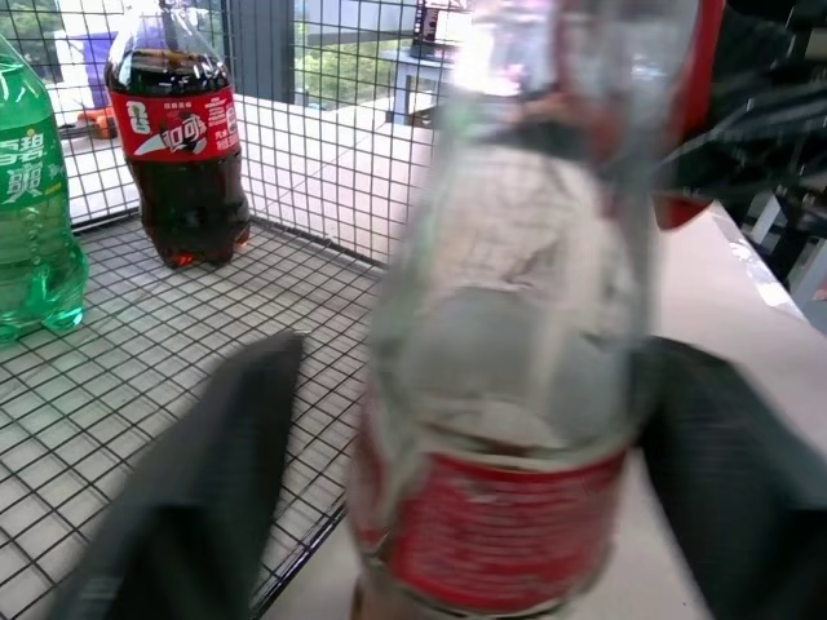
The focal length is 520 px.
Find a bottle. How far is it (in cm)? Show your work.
Position in the image: (168, 83)
Edge pixels: (122, 148), (235, 119)
Size in the image = √((235 - 122)² + (148 - 119)²) = 117 px
Physical size ≈ 5.7 cm
Depth = focal length × physical size / size in the image = 520 × 5.7 / 117 = 25.3 cm
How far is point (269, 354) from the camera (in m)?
0.088
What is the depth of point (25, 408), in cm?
20.1
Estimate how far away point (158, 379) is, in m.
0.224
